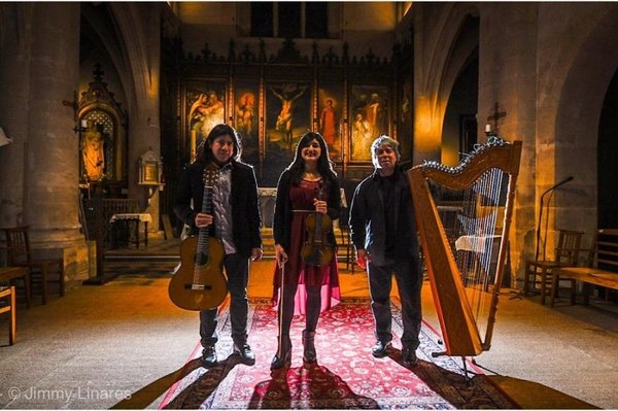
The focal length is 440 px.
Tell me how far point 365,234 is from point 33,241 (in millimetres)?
4733

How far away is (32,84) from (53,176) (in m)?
1.25

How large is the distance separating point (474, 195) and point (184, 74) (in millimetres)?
12583

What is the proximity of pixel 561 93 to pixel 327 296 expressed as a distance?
4.53 m

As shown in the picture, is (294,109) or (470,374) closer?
(470,374)

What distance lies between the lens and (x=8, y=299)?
12.1 feet

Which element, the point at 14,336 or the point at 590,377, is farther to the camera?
the point at 14,336

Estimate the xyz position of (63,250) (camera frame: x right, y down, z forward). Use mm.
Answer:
(-3313, 611, 5879)

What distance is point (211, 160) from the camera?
10.4 feet

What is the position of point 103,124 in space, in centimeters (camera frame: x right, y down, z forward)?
(-601, -238, 1276)

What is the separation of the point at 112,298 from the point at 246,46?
11.2 metres

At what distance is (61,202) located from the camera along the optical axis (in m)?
5.97

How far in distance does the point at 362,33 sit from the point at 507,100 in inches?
388

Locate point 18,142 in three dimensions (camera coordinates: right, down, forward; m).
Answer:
(-3.79, -0.82, 5.68)

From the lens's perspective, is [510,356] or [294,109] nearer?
[510,356]

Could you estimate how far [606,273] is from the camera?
15.3 feet

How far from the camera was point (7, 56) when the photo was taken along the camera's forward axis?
18.9 ft

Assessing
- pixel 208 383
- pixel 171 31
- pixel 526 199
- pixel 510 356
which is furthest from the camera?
pixel 171 31

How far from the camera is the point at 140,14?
38.3 ft

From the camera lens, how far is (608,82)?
18.4 ft

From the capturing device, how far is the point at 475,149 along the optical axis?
2836 mm

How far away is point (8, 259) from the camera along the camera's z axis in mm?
5008

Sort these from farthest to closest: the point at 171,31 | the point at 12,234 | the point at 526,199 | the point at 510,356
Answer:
the point at 171,31
the point at 526,199
the point at 12,234
the point at 510,356
